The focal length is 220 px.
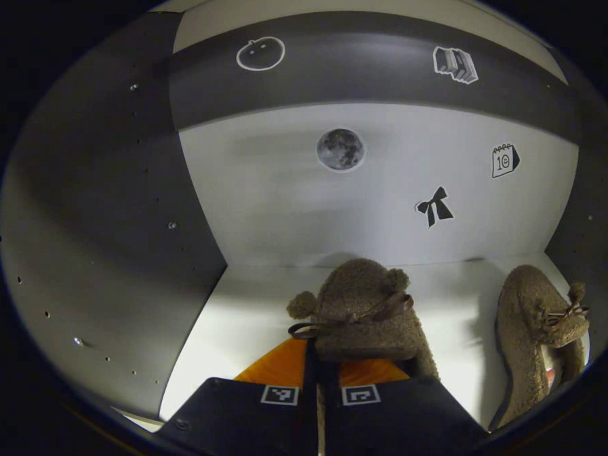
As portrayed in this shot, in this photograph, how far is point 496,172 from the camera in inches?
5.69

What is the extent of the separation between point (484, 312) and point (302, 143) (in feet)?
0.86

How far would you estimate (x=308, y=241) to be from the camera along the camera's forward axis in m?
0.23

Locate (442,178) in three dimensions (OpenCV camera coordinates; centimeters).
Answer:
(12.6, -5.2, 16.5)

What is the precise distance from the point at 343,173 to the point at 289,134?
0.200ft

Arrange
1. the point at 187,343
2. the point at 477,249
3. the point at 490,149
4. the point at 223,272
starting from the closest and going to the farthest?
the point at 490,149, the point at 187,343, the point at 477,249, the point at 223,272

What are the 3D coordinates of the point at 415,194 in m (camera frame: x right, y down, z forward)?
(0.104, -0.036, 0.180)

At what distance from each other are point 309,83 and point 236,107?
0.07 m

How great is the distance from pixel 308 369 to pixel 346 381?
0.85 inches

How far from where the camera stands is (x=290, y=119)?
16.0 centimetres

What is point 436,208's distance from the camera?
0.18 meters

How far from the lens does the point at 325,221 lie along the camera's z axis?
0.21 meters

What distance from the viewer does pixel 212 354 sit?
6.39 inches

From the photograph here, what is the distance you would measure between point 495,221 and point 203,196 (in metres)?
0.34

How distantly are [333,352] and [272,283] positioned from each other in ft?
0.52

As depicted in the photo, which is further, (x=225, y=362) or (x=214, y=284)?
(x=214, y=284)

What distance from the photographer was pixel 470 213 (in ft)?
0.59

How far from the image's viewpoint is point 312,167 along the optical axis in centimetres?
18.4

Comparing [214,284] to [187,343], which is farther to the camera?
[214,284]

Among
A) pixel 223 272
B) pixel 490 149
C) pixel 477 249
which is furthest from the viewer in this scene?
pixel 223 272

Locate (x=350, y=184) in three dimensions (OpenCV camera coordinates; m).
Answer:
(0.041, -0.044, 0.187)

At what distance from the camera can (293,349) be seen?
4.38 inches

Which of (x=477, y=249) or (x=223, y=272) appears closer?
(x=477, y=249)
